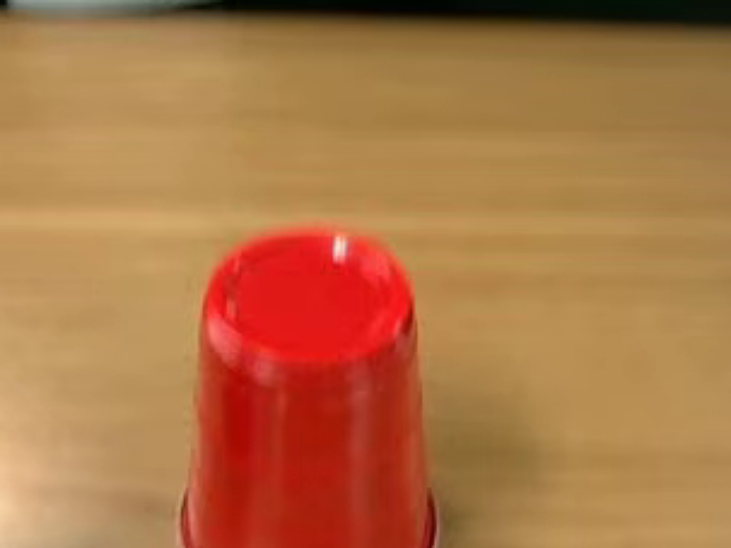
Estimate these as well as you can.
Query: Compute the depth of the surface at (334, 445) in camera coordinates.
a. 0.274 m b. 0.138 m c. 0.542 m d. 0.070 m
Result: a. 0.274 m
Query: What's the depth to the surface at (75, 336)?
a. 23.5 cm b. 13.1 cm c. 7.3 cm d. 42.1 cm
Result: d. 42.1 cm
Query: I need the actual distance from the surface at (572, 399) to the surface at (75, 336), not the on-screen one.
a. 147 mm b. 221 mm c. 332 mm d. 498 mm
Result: b. 221 mm
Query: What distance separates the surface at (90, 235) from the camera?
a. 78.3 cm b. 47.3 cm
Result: b. 47.3 cm
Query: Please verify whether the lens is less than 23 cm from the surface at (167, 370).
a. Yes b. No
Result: b. No
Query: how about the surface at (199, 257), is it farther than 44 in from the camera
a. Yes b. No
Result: b. No
